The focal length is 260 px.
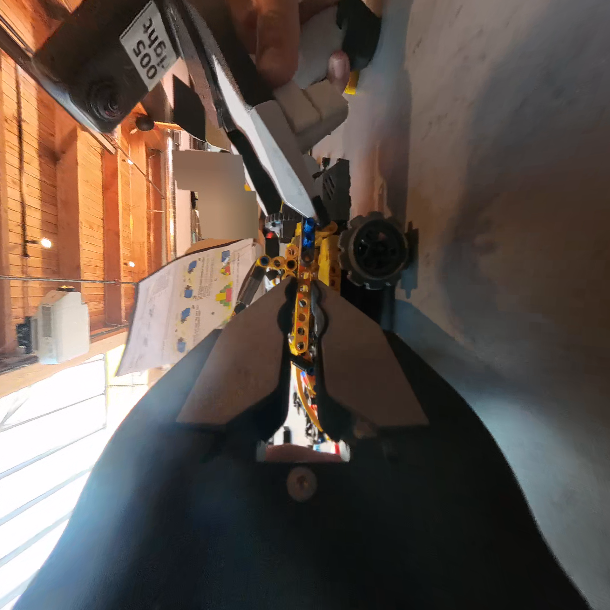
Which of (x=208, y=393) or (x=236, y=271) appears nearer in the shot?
(x=208, y=393)

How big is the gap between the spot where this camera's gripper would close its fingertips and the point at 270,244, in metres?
0.694

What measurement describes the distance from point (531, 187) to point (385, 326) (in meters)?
0.096

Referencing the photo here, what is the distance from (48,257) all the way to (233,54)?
16.250ft

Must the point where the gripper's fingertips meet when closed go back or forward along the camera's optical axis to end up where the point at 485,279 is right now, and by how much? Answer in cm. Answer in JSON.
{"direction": "back", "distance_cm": 5.8}

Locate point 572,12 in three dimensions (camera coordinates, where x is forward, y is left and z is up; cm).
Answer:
(6.9, -7.2, 7.9)

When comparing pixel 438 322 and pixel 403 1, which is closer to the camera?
pixel 438 322

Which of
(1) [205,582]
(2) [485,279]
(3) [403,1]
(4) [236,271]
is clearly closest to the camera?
(1) [205,582]

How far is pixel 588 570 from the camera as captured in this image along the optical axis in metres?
0.065

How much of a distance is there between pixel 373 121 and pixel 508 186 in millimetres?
134

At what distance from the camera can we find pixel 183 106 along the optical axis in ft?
5.166

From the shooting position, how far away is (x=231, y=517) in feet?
0.149

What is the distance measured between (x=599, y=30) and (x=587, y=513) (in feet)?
0.401

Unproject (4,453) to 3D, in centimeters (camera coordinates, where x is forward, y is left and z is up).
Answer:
(386.2, 453.3, -224.6)

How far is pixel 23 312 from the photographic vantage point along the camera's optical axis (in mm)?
3168

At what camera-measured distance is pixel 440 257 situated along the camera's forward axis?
11.7 cm

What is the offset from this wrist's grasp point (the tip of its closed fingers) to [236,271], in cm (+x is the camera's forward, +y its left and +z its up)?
(44.6, 15.9, 6.3)

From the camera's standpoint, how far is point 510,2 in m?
0.086

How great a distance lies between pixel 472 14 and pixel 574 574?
0.189 meters

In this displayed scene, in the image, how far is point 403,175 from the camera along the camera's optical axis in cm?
14.6

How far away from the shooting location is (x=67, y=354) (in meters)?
2.661

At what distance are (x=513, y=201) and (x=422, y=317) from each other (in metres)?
0.061

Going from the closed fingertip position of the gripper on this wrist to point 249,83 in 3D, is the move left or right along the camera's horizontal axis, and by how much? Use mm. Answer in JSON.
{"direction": "left", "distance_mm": 26}

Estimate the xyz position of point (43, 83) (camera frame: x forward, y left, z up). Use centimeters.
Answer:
(14.1, 14.4, 12.2)

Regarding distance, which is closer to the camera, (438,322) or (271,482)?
(271,482)

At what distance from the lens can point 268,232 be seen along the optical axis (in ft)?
3.742

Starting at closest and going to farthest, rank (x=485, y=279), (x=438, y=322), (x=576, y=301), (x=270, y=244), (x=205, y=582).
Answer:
(x=205, y=582) → (x=576, y=301) → (x=485, y=279) → (x=438, y=322) → (x=270, y=244)
